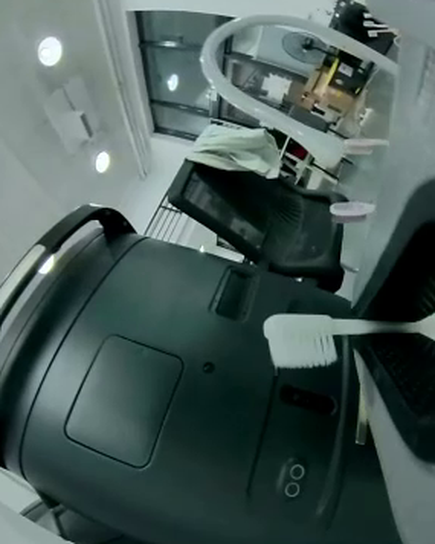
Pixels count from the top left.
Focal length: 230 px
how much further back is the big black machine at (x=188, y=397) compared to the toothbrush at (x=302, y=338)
18.2 centimeters
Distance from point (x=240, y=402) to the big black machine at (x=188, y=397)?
7.0 centimeters
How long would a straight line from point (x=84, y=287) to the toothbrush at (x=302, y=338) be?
36.8 centimeters
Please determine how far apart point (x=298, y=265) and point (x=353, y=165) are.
222.7 centimeters
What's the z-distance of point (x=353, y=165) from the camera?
222.7 centimeters
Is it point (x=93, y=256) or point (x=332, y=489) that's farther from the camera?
point (x=93, y=256)
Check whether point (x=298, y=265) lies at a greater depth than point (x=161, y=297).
yes
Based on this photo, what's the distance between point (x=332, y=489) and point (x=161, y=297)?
38.7 centimeters
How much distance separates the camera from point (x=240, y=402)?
27.2 centimeters
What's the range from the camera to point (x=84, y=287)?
35.5 centimeters
